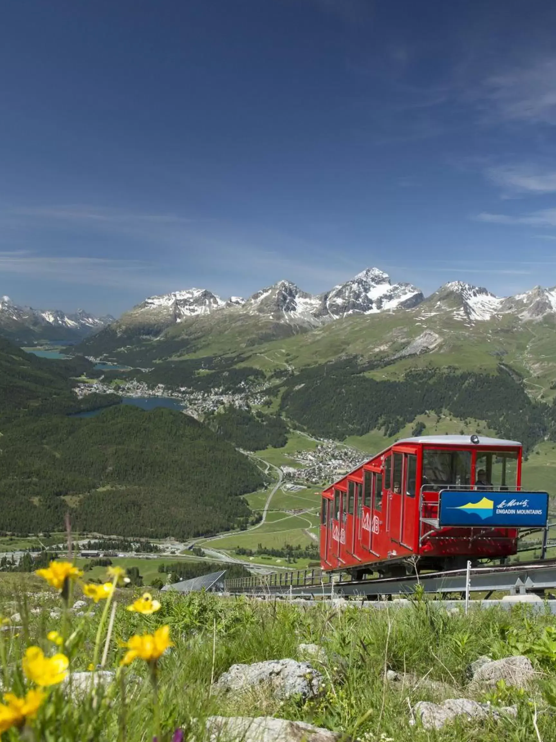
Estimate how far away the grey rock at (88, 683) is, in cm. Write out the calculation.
Edges: (63, 685), (113, 682)
Actual size ≈ 26.0 cm
Apparent size = √((113 − 63)² + (685 − 682)²) = 50 px
Focal length ≈ 570 px
Depth = focal length × actual size ÷ apparent size = 570 × 26.0 ÷ 50 = 296.4 cm
